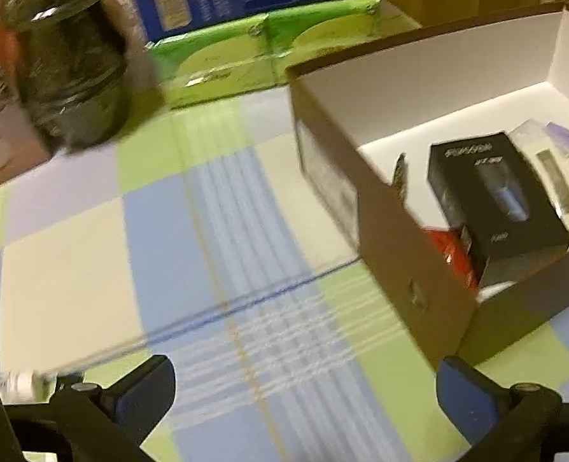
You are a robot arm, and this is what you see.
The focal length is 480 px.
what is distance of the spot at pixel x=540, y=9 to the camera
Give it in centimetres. 41.1
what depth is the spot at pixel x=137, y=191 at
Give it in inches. 18.3
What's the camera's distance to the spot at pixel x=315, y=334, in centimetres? 34.9
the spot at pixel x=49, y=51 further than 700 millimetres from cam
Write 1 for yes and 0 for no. 0
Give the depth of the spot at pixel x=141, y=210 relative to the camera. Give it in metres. 0.447
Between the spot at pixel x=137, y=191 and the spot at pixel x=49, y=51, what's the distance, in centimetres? 17.6
